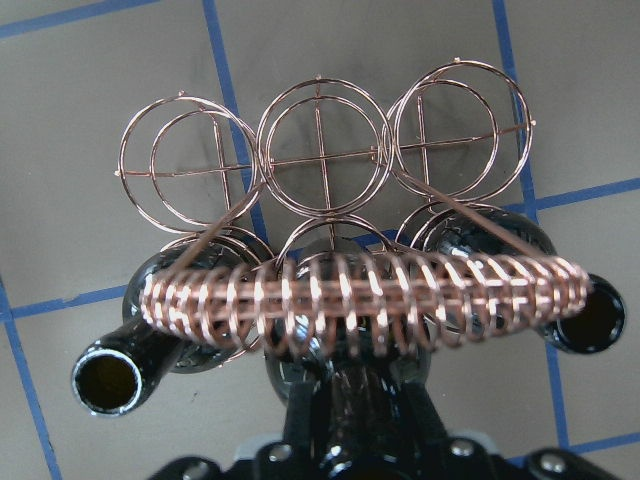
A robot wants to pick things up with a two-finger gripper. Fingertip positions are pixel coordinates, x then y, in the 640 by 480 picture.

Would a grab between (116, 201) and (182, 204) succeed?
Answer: Yes

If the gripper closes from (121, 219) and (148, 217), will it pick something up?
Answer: No

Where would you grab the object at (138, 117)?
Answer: [[113, 171], [143, 169]]

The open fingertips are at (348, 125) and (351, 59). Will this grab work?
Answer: No

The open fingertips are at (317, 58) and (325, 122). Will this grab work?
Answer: Yes

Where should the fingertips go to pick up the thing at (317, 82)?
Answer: [[321, 66], [322, 114]]

